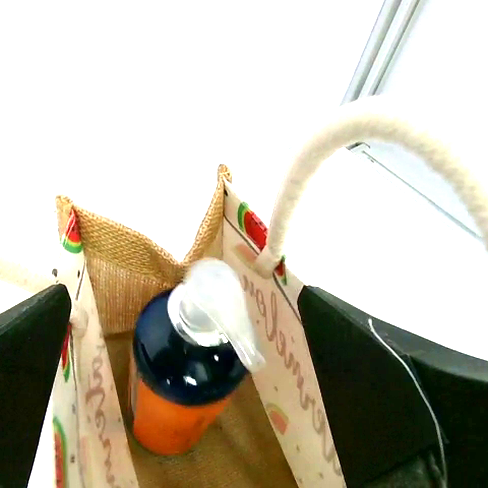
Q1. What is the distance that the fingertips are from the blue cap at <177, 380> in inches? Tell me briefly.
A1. Close to 1.4 in.

